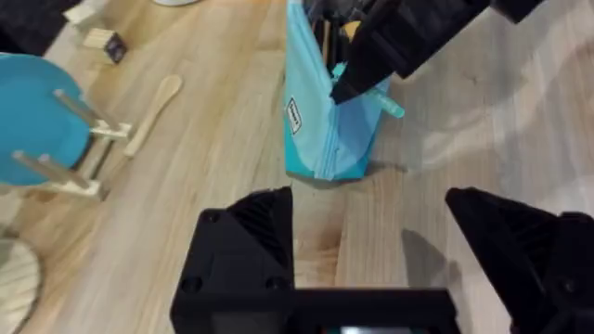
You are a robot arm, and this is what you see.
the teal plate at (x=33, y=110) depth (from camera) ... 30cm
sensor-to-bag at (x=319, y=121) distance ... 28cm
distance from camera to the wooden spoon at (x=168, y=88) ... 39cm
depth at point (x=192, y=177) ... 34cm
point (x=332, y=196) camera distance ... 32cm
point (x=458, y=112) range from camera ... 36cm
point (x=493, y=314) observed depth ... 27cm
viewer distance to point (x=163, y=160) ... 35cm
